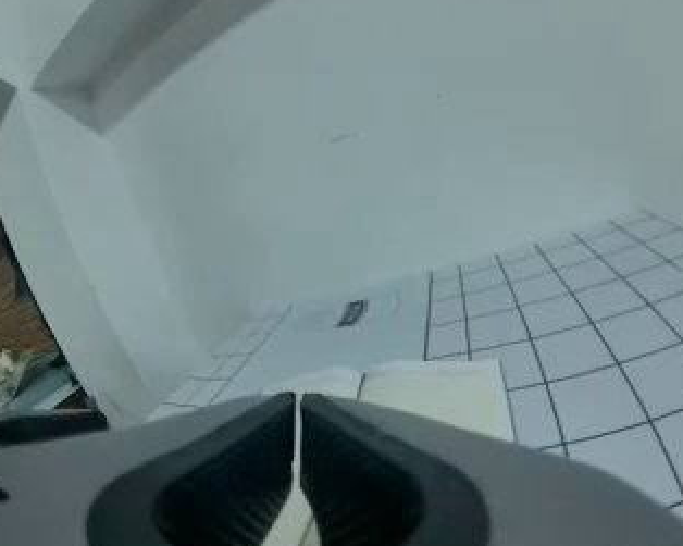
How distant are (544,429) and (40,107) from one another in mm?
1031

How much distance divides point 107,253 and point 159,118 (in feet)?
1.11

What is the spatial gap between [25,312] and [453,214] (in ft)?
6.31

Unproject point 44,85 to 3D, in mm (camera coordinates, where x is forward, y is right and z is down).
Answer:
(513, -699, -428)

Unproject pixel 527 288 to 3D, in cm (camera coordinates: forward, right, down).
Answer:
(42.9, 25.4, 2.5)

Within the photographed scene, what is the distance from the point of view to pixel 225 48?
0.51 m

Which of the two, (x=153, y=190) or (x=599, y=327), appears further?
(x=153, y=190)

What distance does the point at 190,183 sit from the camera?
65.8 centimetres

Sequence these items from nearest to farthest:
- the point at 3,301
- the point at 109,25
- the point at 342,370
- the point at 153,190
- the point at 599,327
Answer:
1. the point at 599,327
2. the point at 342,370
3. the point at 109,25
4. the point at 153,190
5. the point at 3,301

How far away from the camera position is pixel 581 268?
16.02 inches

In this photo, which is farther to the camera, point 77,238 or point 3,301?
point 3,301

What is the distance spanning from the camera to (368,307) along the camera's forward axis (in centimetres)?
56.5

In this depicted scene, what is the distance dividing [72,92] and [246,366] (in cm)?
80.2

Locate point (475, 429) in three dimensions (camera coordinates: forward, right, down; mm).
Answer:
(257, 111, 129)

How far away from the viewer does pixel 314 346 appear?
19.92 inches

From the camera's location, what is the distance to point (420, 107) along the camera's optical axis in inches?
19.32

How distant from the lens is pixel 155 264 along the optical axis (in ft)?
2.51

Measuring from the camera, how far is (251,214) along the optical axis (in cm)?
64.9

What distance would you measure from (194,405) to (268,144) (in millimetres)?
469

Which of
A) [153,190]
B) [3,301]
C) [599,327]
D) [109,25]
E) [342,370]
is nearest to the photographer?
[599,327]

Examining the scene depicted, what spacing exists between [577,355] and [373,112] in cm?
45.1

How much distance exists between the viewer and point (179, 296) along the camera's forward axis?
805 millimetres

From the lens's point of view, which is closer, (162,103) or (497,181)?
(497,181)
